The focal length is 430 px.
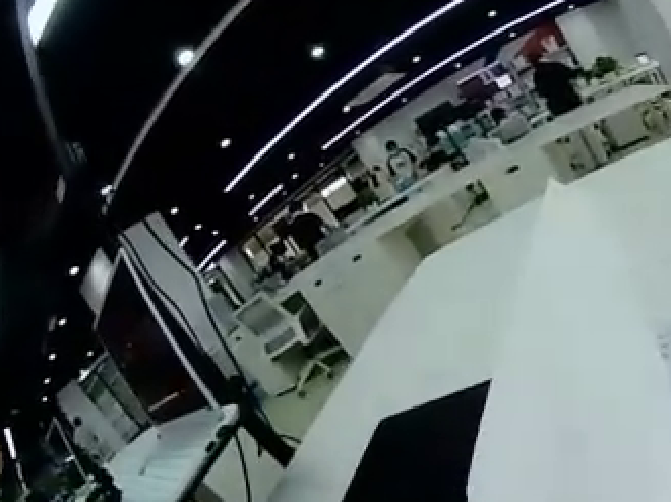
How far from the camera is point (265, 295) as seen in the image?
334.7 cm

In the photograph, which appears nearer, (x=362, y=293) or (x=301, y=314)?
(x=362, y=293)

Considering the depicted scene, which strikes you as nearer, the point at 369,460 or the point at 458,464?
the point at 458,464

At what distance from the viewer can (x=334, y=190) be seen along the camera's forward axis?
617.1 centimetres

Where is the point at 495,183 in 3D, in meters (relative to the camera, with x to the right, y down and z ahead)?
(0.870, -0.400, 2.290)

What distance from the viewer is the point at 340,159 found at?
20.807 feet

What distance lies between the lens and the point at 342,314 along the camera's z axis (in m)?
2.946

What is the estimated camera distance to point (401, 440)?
436 millimetres

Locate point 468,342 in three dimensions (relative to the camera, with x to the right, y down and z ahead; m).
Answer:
(0.175, 0.120, 0.537)

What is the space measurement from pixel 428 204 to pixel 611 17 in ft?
17.555

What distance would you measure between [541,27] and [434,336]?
6.745m

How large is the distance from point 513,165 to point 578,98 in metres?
2.449

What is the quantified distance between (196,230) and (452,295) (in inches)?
236.73

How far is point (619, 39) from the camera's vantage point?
5.016 meters

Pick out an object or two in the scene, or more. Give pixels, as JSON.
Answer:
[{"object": "page", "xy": [590, 395]}]

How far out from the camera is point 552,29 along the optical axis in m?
5.480

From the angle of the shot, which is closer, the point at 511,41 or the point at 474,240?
the point at 474,240

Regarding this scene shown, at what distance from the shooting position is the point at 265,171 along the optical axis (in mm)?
6361
